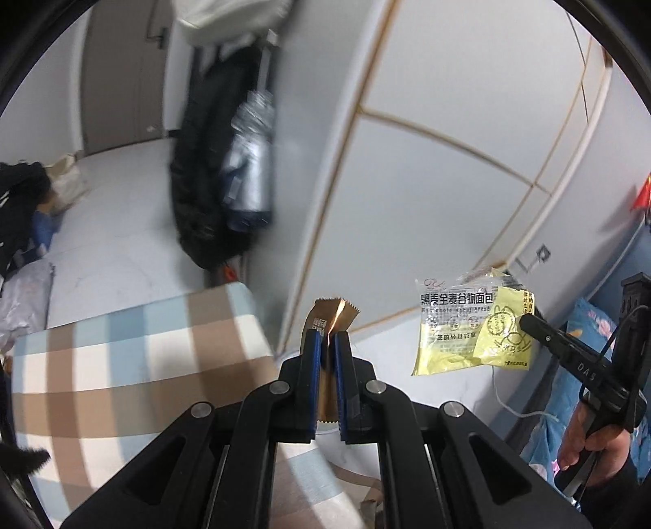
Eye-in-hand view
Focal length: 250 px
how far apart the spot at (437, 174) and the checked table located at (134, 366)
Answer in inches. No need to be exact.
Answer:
It comes to 20in.
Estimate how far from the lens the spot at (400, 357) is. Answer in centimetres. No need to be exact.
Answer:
I'd say 81cm.
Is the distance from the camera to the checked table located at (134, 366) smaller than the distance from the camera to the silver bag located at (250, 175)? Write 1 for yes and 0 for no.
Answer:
1
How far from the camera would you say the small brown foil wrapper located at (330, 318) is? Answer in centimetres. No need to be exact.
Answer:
About 13cm from the camera.
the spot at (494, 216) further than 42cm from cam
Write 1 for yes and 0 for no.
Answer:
1
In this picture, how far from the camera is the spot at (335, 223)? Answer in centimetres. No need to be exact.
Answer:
33cm or so.
